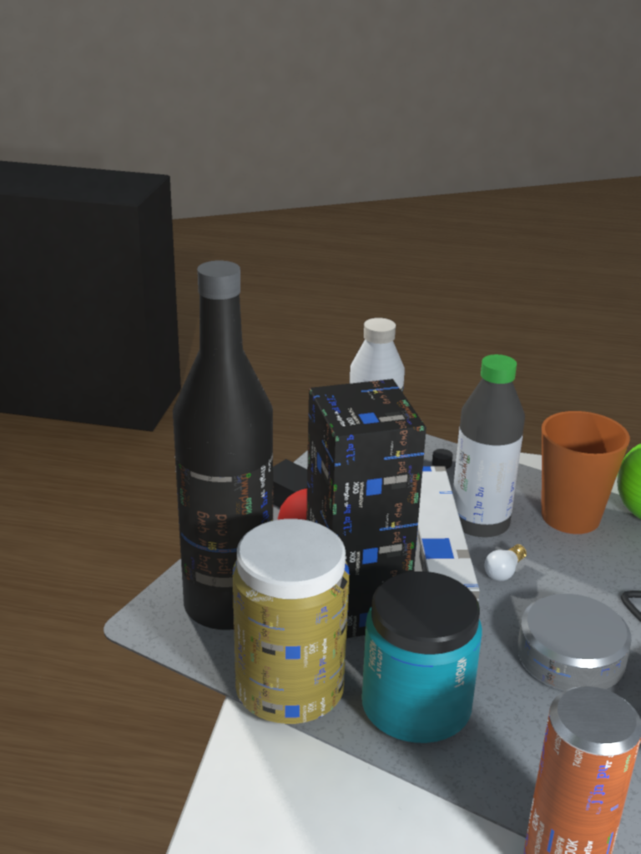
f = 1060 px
Looking at the jar at column 421, row 656 and the cup at column 578, row 474, the camera sits closer to the jar.
The estimated depth of the cap at column 442, row 458 from the camera is 107.9 cm.
The Euclidean distance from the cup at column 578, row 474 to the can at column 573, row 642 measures 18.7 cm.
Between the spot at column 269, row 680 and the spot at column 639, row 484, the one closer to the camera is the spot at column 269, row 680.
As for the spot at column 291, row 561 and the spot at column 611, row 398, the farther away is the spot at column 611, row 398.
